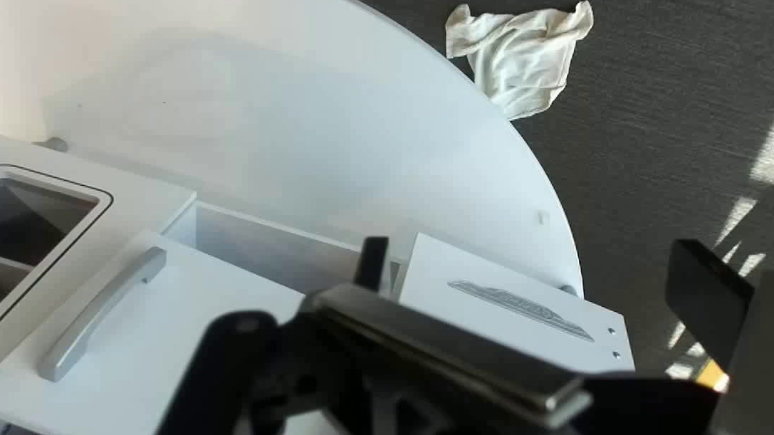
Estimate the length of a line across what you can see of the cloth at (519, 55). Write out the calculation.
True span ~ 25.2 cm
Opposite edges: (519, 15), (521, 117)
Span in pixels = sqrt((521 - 519)**2 + (117 - 15)**2) = 102 px
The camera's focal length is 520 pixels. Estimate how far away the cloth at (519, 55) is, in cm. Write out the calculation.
Distance from the camera = focal length * true span / span in pixels = 520 * 25.2 / 102 = 128.5 cm
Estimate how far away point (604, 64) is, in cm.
124.2
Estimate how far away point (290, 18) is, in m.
0.533
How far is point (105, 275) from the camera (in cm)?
44.1
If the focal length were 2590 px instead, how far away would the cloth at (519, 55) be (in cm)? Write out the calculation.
Distance from the camera = focal length * true span / span in pixels = 2590 * 25.2 / 102 = 639.9 cm
